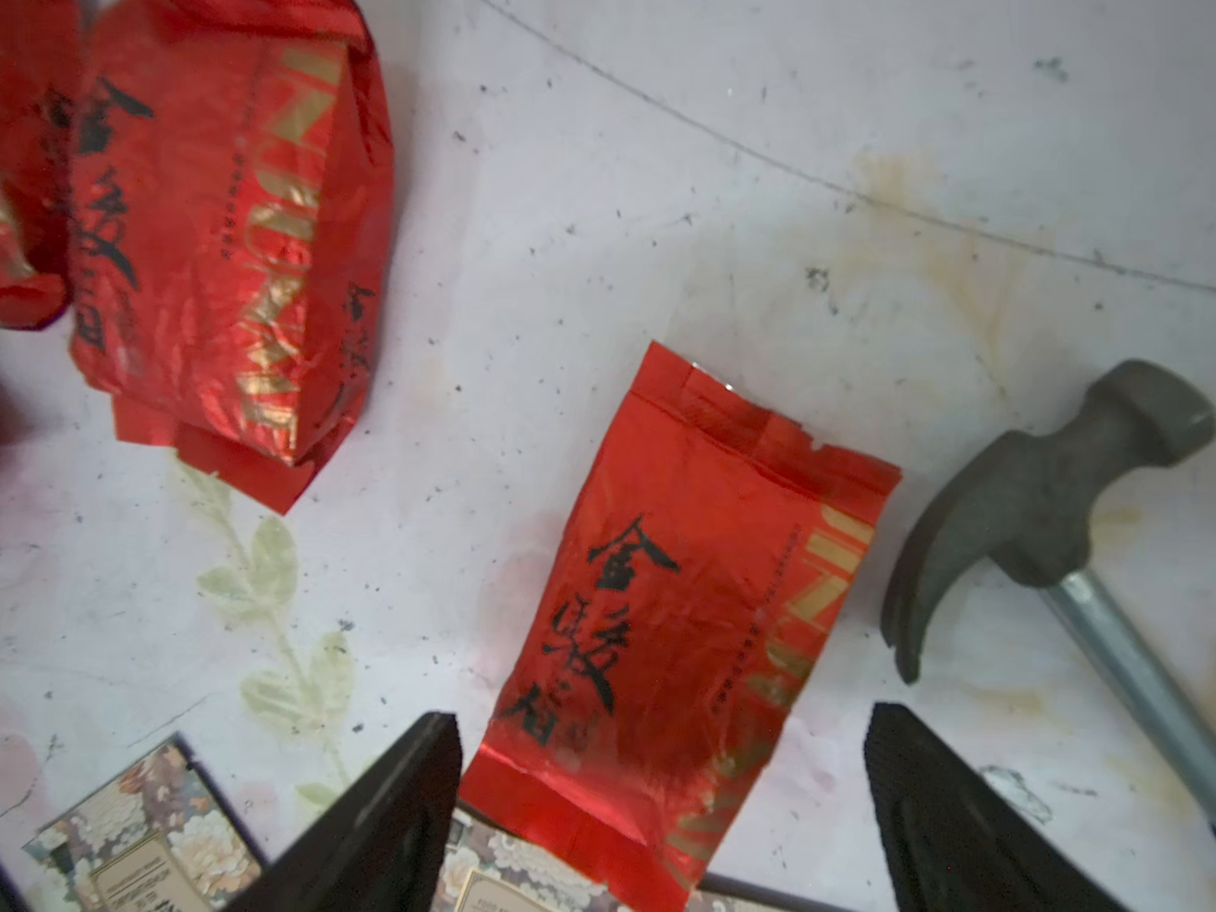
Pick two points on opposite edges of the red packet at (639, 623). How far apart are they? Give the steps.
True size ≈ 5.0 cm
Edge pixels: (549, 580), (794, 699)
Size in the image = √((794 - 549)² + (699 - 580)²) = 272 px
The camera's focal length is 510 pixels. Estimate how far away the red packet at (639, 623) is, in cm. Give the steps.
Depth = focal length × true size / size in the image = 510 × 5.0 / 272 = 9.4 cm
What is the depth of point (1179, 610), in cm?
10.2
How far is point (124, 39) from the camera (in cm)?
9.4
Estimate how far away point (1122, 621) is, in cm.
9.5
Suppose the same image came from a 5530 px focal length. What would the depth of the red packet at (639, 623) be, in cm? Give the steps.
Depth = focal length × true size / size in the image = 5530 × 5.0 / 272 = 101.7 cm
